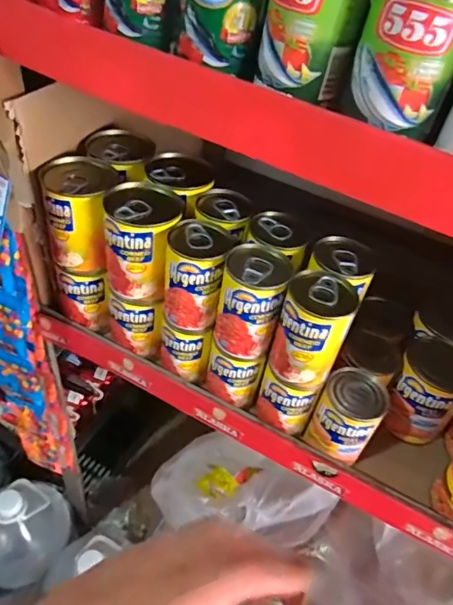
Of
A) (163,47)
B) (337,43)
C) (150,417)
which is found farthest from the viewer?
(150,417)

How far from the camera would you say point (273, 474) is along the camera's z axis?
748 millimetres

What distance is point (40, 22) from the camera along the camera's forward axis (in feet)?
1.13

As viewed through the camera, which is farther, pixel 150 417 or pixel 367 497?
pixel 150 417

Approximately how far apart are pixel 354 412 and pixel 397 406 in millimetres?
77

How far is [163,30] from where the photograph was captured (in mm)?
297

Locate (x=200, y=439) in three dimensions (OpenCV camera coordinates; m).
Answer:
(-0.046, 0.247, 0.853)

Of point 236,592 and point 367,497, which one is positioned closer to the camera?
point 236,592

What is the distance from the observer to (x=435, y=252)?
792mm

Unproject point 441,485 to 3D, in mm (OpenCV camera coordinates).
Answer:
(188, 160, 415)

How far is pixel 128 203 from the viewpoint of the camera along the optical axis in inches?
15.71

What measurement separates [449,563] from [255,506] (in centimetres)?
28.8

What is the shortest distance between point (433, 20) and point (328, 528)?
0.82 metres

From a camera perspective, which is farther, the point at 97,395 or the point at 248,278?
the point at 97,395

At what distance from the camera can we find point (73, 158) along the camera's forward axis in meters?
0.43

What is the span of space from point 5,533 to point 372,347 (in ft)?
2.85

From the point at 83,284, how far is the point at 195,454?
494 millimetres

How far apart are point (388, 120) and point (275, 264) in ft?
0.47

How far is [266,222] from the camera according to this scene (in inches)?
16.38

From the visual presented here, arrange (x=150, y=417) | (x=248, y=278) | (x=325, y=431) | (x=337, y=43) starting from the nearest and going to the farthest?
(x=337, y=43), (x=248, y=278), (x=325, y=431), (x=150, y=417)

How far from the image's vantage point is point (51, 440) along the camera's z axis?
65.0 centimetres

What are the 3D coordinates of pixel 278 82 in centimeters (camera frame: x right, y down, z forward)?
(2.9, -12.5, 26.8)

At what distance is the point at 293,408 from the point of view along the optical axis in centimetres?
41.8
